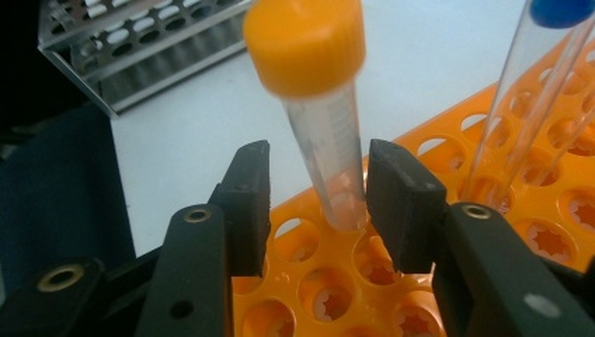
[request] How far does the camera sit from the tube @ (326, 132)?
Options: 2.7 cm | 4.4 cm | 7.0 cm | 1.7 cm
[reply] 7.0 cm
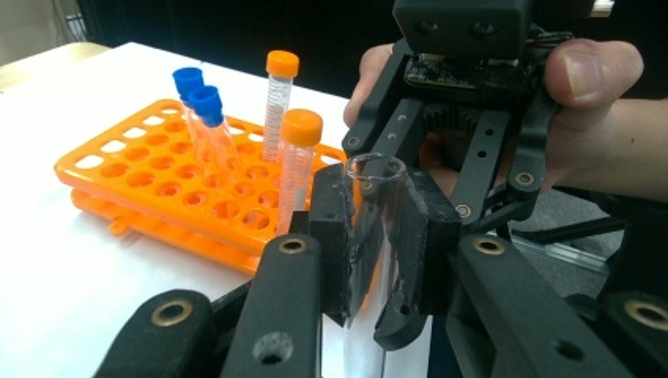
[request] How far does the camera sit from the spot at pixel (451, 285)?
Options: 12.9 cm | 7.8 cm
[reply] 7.8 cm
